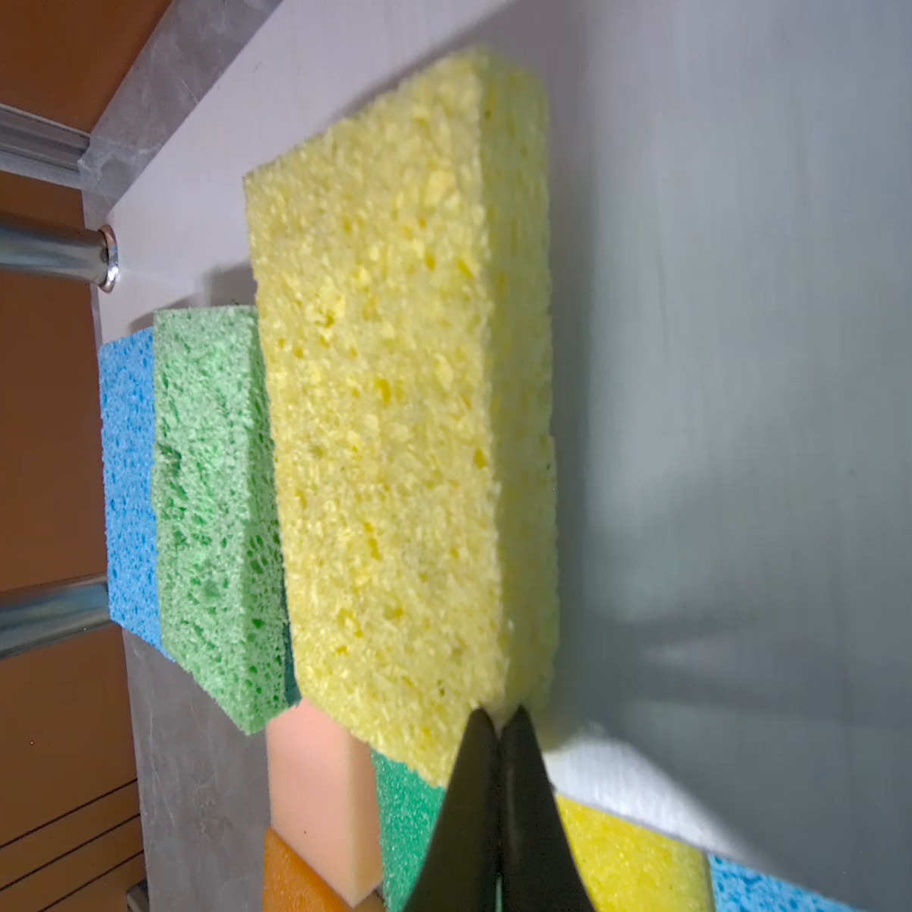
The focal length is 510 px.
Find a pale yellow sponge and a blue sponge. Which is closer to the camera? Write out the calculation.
Pale yellow sponge: at (397, 216), depth ≈ 8.4 cm
Blue sponge: at (128, 413), depth ≈ 21.3 cm
Comparison: 8.4 < 21.3
Closer to the camera: pale yellow sponge
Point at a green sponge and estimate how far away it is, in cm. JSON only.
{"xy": [224, 606], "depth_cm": 15.4}
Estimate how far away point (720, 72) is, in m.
0.08
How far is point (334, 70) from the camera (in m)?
0.14
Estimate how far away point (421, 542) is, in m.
0.09
